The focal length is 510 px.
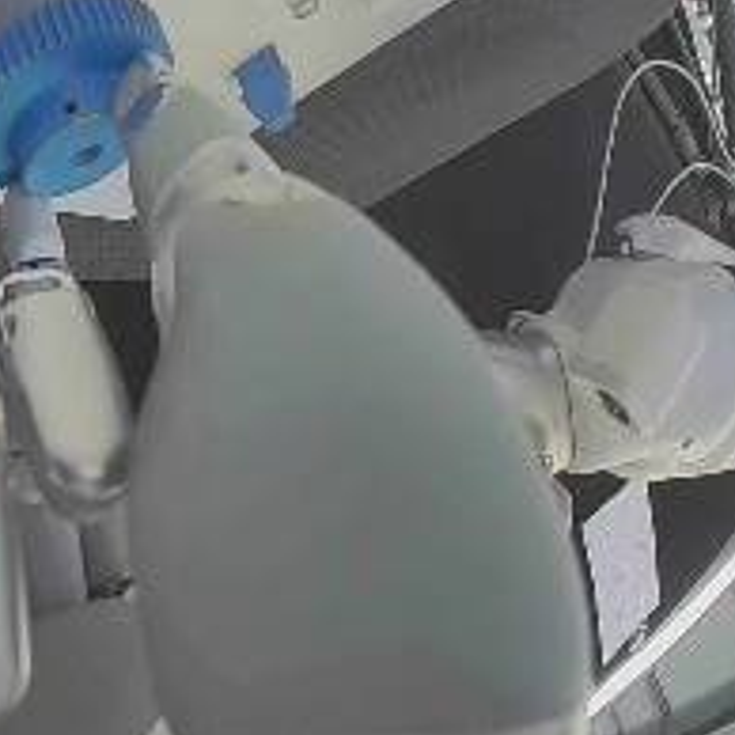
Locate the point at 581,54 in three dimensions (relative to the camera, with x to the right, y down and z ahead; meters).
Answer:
(0.224, -0.227, 0.459)

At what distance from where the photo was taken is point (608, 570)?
3.843 ft

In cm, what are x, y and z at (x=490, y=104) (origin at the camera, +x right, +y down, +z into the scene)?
(12.6, -19.0, 46.5)

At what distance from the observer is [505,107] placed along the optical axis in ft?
1.692

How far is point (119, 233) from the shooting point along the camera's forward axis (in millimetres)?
287

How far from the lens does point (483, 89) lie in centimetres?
40.8

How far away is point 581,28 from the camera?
380mm

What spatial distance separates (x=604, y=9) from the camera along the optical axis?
1.185ft

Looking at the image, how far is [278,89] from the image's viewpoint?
18.4 cm

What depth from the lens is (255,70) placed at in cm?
18.1

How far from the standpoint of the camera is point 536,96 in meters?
0.529
